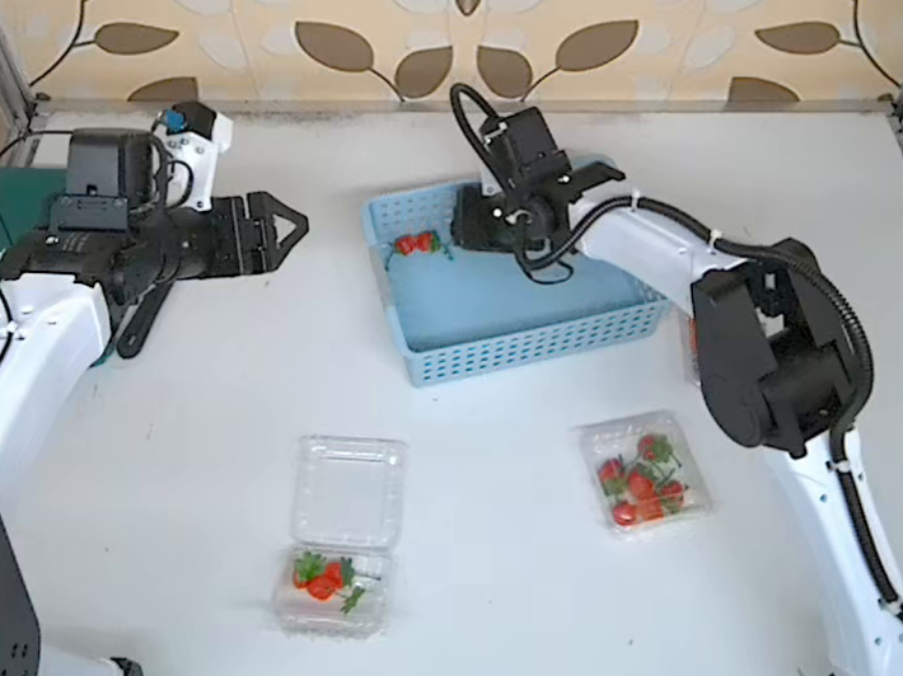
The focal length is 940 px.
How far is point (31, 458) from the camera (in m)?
0.516
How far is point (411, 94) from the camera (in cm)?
127.7
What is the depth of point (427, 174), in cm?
106.4
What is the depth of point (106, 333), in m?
0.608
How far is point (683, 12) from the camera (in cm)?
115.8
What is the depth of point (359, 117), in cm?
123.3
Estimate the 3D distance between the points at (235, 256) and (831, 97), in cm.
89.7
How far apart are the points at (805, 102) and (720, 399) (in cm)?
73.4
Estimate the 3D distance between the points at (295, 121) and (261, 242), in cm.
49.5
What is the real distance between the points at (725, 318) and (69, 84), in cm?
94.5
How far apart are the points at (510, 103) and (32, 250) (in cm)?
78.7
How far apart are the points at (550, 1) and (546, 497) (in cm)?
58.3
